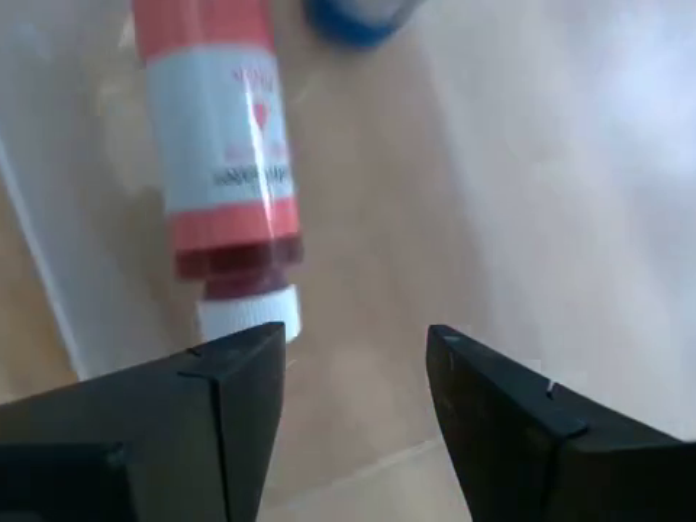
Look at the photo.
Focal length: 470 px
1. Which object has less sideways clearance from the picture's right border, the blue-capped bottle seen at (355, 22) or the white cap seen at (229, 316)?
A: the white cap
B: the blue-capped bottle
B
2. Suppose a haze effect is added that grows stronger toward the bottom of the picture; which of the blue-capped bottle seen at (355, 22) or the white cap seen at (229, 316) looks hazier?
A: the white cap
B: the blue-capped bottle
A
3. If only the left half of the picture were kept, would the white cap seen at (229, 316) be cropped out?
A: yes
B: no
B
